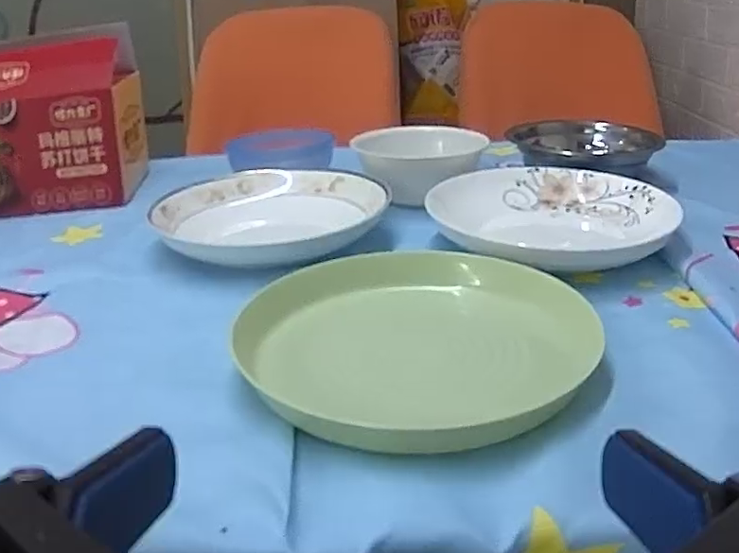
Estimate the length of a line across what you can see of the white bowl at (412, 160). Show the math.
True span ≈ 9.0 cm
Opposite edges: (362, 166), (476, 166)
Span in the image = 476 - 362 = 114 px
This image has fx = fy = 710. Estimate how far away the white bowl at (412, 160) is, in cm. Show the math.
Depth = focal length · true span / span in the image = 710 · 9.0 / 114 = 56.1 cm
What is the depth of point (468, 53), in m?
1.176
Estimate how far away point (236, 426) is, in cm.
29.3
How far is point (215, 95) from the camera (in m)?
1.145
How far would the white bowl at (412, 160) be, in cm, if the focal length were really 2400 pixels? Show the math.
Depth = focal length · true span / span in the image = 2400 · 9.0 / 114 = 189.5 cm
